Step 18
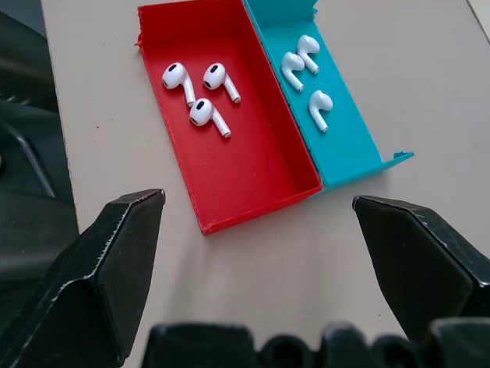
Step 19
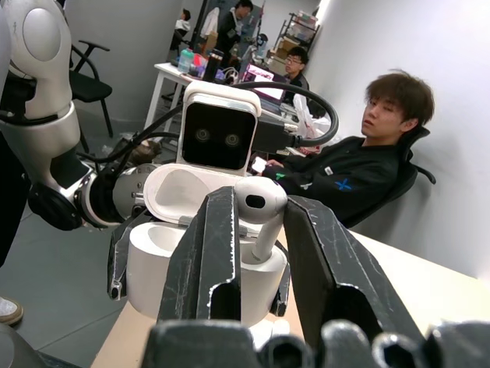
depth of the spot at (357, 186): 1.02 m
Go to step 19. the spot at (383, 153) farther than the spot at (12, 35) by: 0.86 m
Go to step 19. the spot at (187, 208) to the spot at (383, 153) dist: 1.05 m
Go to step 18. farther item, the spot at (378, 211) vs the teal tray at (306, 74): The teal tray at (306, 74)
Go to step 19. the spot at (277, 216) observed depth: 0.10 m
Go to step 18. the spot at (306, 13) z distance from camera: 0.25 m
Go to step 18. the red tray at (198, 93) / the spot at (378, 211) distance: 0.16 m
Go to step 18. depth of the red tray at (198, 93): 0.22 m
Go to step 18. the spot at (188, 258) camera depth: 0.18 m
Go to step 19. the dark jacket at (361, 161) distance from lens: 1.07 m
